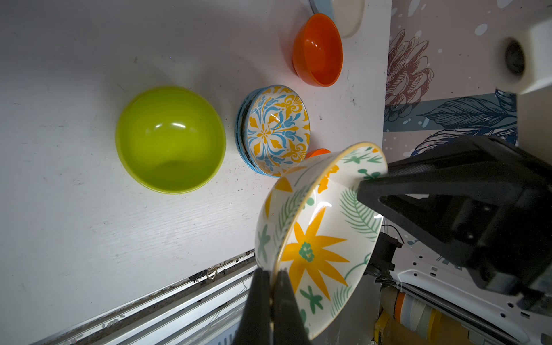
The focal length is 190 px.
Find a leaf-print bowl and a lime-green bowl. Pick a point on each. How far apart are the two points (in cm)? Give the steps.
Leaf-print bowl: pixel (273, 125), depth ~ 30.4 cm
Lime-green bowl: pixel (169, 133), depth ~ 24.7 cm
Offset across the image ~ 13.4 cm
Depth offset = 30.4 - 24.7 = 5.7 cm
Straight-line distance = sqrt(offset across the image**2 + depth offset**2) = sqrt(13.4**2 + 5.7**2) = 14.6 cm
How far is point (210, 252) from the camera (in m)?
0.31
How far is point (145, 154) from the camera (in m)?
0.23
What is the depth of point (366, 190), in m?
0.15
